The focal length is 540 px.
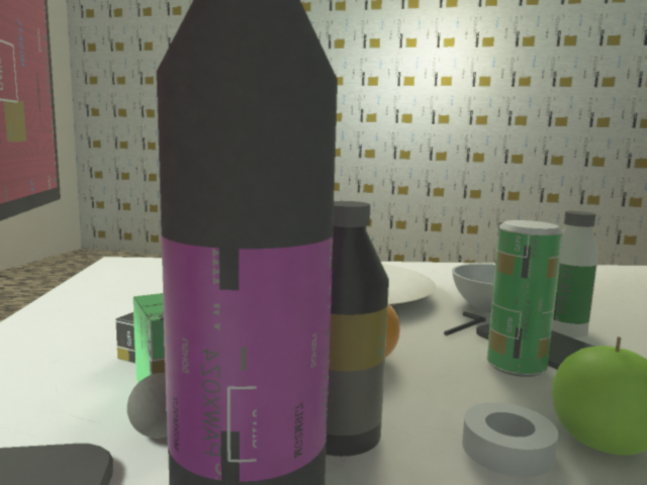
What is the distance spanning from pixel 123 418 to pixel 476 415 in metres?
0.25

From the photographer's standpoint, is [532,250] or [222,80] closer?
[222,80]

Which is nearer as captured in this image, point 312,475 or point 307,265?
point 307,265

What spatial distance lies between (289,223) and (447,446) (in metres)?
0.22

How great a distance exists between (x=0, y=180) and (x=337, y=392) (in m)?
0.26

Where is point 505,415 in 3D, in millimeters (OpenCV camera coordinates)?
(128, 122, 376)

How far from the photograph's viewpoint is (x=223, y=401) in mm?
252

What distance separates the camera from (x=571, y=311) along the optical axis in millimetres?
574

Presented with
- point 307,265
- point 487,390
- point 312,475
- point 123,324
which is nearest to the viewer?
point 307,265

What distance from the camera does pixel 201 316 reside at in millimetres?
246

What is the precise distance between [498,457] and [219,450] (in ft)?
0.60

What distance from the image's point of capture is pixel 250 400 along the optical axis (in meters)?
0.25

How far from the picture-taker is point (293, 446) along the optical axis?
26.6 cm

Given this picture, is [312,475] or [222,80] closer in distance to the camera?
[222,80]

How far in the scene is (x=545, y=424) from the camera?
36.0 centimetres

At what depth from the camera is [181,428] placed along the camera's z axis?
26.6cm

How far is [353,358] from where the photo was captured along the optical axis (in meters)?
0.34

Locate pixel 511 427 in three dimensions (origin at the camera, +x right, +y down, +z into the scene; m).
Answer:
(0.132, 0.130, 0.376)

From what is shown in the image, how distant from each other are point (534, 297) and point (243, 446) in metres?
0.30

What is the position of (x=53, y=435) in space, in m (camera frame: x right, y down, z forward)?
(-0.184, 0.132, 0.365)

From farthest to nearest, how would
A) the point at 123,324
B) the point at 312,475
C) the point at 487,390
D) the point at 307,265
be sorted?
the point at 123,324 → the point at 487,390 → the point at 312,475 → the point at 307,265

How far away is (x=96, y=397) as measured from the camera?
419mm

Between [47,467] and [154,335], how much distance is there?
0.338 ft
